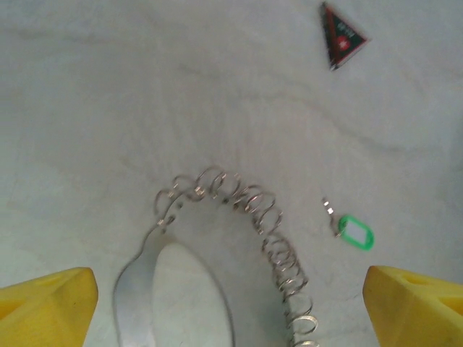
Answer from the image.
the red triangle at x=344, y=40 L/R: right
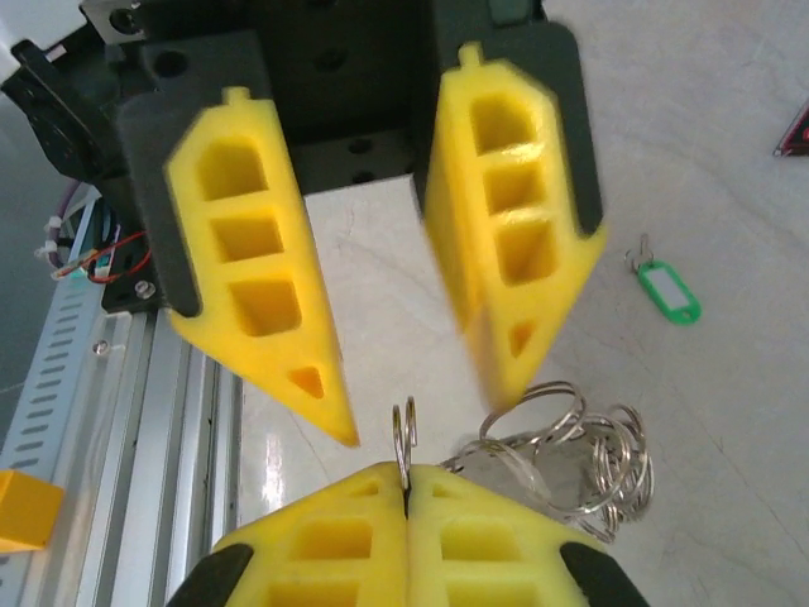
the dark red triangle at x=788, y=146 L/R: right
